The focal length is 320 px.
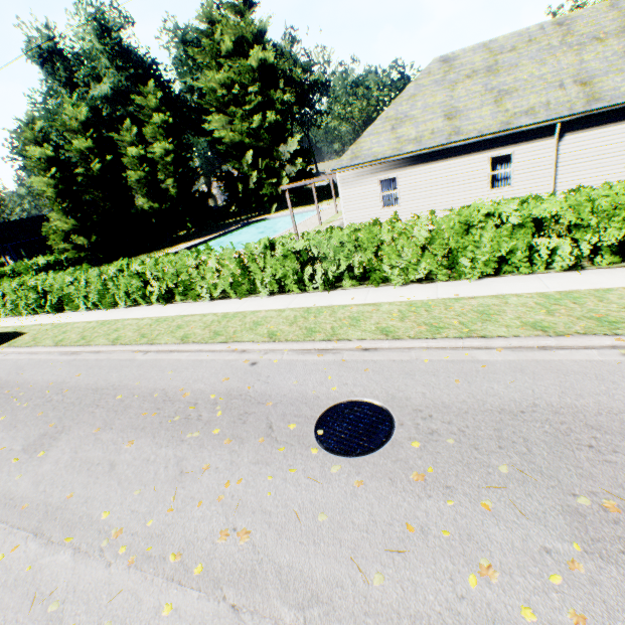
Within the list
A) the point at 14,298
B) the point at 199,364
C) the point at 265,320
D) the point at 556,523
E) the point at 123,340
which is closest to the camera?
the point at 556,523

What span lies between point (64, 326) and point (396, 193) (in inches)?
634

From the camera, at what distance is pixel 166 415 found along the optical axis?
226 inches

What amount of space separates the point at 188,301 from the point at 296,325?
5.83m

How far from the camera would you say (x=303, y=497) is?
3.71m

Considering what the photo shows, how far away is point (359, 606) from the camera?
269 centimetres

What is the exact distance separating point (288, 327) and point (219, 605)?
549 cm

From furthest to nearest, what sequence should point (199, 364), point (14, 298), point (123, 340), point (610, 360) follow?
point (14, 298) → point (123, 340) → point (199, 364) → point (610, 360)

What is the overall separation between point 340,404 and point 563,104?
16.4m

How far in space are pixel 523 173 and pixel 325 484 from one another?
16.5 meters

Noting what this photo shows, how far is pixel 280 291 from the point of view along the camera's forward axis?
11068mm

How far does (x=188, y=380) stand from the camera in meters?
6.73

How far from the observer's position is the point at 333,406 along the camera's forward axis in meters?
5.06

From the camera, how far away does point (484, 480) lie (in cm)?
346

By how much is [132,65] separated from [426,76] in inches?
1586

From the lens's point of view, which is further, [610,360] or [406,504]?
[610,360]

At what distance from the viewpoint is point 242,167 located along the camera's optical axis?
40783 mm

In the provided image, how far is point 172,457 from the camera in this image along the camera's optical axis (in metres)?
4.73

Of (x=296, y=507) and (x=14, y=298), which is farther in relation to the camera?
(x=14, y=298)

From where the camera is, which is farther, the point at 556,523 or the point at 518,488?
the point at 518,488

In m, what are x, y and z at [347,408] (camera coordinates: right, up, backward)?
(0.54, -1.47, -4.96)

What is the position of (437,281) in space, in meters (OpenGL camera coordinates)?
(3.35, 0.83, -8.69)

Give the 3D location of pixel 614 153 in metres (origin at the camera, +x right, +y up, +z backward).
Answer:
(12.42, 6.54, -13.36)
